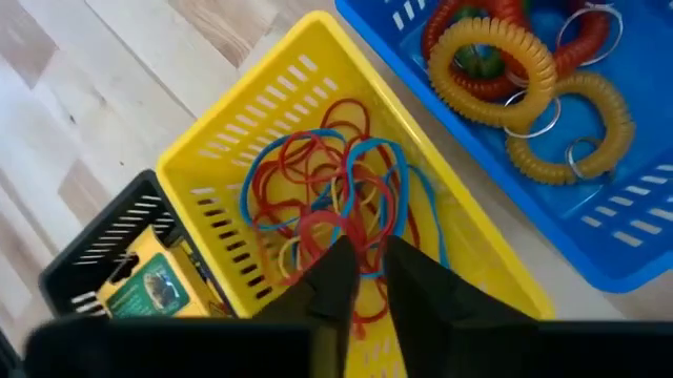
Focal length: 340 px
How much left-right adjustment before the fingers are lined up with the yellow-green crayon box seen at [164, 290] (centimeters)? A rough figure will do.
Left: 11 centimeters.

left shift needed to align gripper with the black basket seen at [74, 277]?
Yes.

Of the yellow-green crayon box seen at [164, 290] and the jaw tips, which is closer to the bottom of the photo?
The yellow-green crayon box seen at [164, 290].

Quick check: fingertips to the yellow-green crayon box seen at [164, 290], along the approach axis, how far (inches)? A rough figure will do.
Approx. 3 inches.

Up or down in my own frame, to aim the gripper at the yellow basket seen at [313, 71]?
Up.

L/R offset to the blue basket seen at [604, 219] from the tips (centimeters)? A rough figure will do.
Right: 10 centimeters.

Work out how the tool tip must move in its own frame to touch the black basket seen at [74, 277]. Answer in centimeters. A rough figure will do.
Left: 17 centimeters; down: 7 centimeters; forward: 8 centimeters.

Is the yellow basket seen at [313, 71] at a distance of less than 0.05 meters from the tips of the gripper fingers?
No.

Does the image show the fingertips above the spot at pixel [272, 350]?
Yes.

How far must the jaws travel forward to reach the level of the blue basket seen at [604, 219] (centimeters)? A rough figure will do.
Approx. 4 centimeters.

